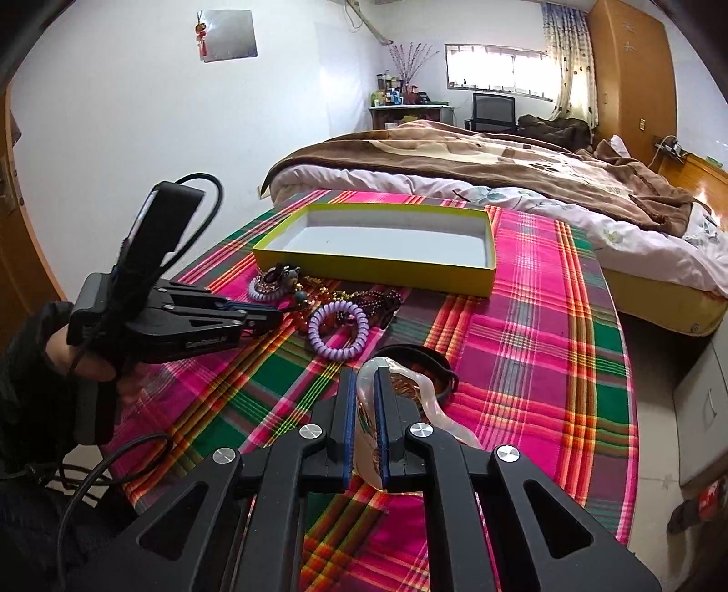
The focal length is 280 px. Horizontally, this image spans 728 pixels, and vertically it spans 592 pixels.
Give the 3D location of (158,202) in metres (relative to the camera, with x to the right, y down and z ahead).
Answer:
(-0.112, -0.057, 0.117)

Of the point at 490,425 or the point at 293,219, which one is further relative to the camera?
the point at 293,219

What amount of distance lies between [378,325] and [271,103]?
1853mm

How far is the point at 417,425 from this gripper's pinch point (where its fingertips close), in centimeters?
5.2

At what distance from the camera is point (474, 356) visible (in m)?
0.209

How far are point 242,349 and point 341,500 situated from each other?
0.163m

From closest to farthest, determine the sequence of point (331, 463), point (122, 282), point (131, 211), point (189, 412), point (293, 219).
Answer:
point (331, 463), point (122, 282), point (189, 412), point (293, 219), point (131, 211)

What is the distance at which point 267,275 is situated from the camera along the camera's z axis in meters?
0.291

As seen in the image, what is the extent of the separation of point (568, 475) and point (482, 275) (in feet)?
0.617

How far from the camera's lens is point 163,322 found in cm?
13.8

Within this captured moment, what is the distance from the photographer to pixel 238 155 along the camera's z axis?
53.71 inches

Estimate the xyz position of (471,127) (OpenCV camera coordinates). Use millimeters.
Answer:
(1053, -1714, 2141)

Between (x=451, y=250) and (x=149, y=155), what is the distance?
142.8 centimetres

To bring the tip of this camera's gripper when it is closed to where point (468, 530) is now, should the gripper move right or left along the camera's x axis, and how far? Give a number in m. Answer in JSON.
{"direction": "right", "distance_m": 0.021}

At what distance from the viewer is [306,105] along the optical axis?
5.412ft

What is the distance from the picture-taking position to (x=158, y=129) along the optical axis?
2.888ft

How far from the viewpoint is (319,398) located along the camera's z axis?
0.647ft

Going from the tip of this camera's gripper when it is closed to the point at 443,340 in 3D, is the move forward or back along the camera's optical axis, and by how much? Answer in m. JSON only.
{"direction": "forward", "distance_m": 0.097}

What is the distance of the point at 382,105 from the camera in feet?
7.414

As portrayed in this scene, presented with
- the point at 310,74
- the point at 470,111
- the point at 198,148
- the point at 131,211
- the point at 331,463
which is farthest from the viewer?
the point at 470,111

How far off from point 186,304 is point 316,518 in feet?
0.626

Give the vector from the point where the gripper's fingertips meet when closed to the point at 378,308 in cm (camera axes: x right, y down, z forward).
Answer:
(1.3, -3.5, 11.9)

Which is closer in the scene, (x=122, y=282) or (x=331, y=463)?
(x=331, y=463)

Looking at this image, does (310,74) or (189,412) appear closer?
(189,412)

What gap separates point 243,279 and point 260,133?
1594 millimetres

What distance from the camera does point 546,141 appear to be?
162.7 centimetres

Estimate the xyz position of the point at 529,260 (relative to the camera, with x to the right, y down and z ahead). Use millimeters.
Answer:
(210, -57, 302)
